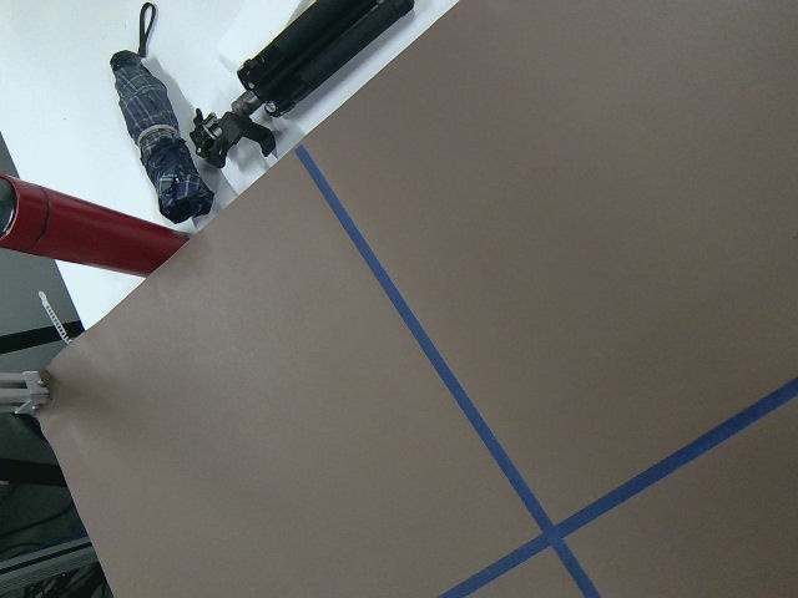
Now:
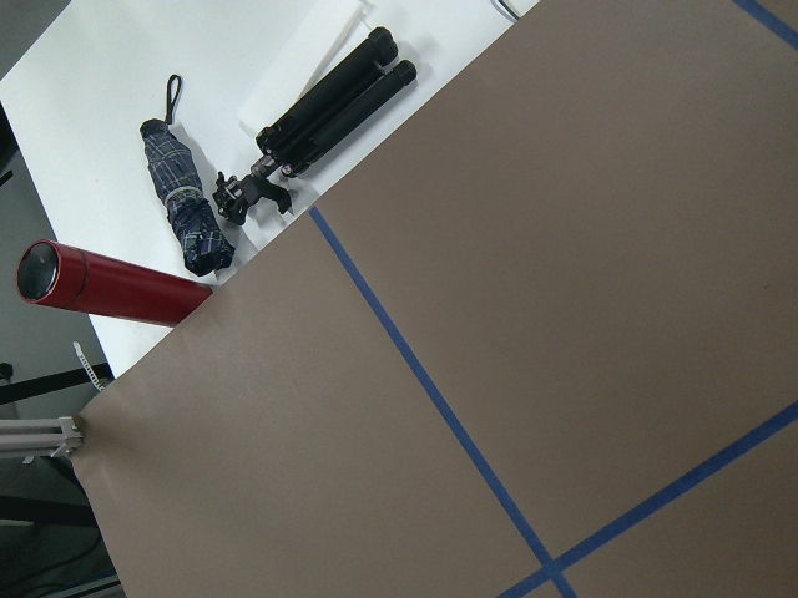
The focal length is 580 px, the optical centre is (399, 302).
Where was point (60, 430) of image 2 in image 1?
[25, 385]
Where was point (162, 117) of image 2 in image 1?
[134, 49]
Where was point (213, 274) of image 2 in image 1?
[191, 221]
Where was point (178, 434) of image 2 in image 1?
[153, 390]
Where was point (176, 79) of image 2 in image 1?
[150, 7]
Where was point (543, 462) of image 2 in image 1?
[546, 424]
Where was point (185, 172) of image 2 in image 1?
[159, 109]
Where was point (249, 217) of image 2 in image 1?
[230, 159]
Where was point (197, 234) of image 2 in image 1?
[173, 177]
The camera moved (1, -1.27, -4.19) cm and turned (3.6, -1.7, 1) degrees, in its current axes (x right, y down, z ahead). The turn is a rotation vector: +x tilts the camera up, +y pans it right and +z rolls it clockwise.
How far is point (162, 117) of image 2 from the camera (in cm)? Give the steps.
Same point in image 1: (134, 49)
Lens distortion: small
Corrected for the turn = (134, 49) rotated by (-3.6, 1.7, -1) degrees = (157, 98)
Parallax in y = 98 - 117 = -19 px
Pixels from centre = 98 - 302 = -204 px
Depth = (focal length * move down - pixels from centre * move ahead) / parallax = (580 * (-1.27) - (-204) * (-4.19)) / (-19) = (-736.6 - 854.76) / (-19) = -1591.36 / (-19) = 83.8 cm
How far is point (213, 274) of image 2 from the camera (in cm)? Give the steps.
Same point in image 1: (191, 221)
Lens distortion: small
Corrected for the turn = (191, 221) rotated by (-3.6, 1.7, -1) degrees = (210, 262)
Parallax in y = 262 - 274 = -12 px
Pixels from centre = 262 - 302 = -40 px
Depth = (focal length * move down - pixels from centre * move ahead) / parallax = (580 * (-1.27) - (-40) * (-4.19)) / (-12) = (-736.6 - 167.6) / (-12) = -904.2 / (-12) = 75.4 cm
